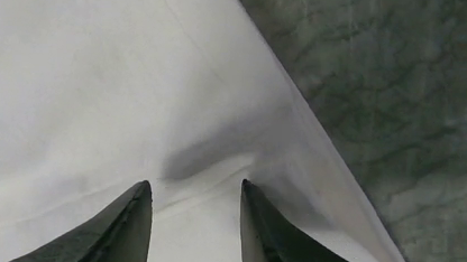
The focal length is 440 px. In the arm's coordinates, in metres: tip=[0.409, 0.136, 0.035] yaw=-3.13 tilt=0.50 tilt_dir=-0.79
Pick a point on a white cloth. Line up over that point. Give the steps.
White cloth: pixel (52, 52)
Going straight down, the gripper lands at: (214, 164)
Offset right in the image ≈ -0.064 m
Offset up in the image ≈ 0.038 m
Image right, in the arm's axes = (cos(yaw), sin(yaw)) = (cos(-3.13), sin(-3.13)) = (-1.000, -0.012)
Image up, in the arm's axes = (-sin(yaw), cos(yaw)) = (0.012, -1.000)
Move = offset right * image right + offset up * image up = -0.064 * (-1.000, -0.012) + 0.038 * (0.012, -1.000) = (0.064, -0.037) m
Goal = tip + move = (0.409, 0.136) + (0.064, -0.037) = (0.473, 0.099) m
Length of the move = sqrt(0.064^2 + (-0.037)^2) = 0.074 m
Lined up before the move (within 0.02 m)? 0.074 >= 0.02, so no
